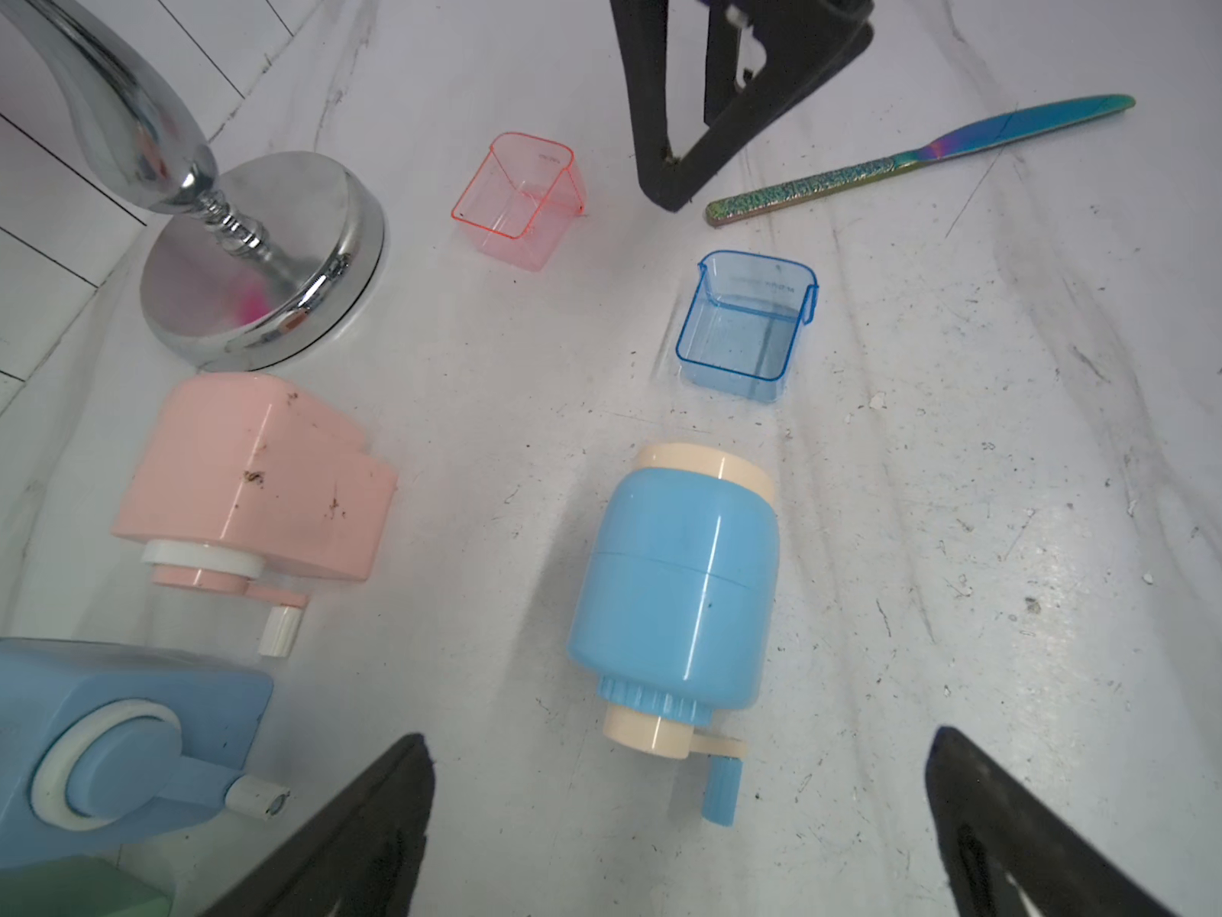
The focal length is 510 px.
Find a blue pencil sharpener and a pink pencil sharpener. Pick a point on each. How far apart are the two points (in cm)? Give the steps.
Blue pencil sharpener: at (670, 622), depth ≈ 12.8 cm
Pink pencil sharpener: at (259, 488), depth ≈ 18.0 cm
Gap across the image ≈ 14.6 cm
Depth gap = 18.0 − 12.8 = 5.2 cm
Total distance = √(gap across the image² + depth gap²) = √(14.6² + 5.2²) = 15.5 cm
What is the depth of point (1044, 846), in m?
0.066
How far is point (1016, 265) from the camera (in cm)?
24.6
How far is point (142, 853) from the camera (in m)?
0.208
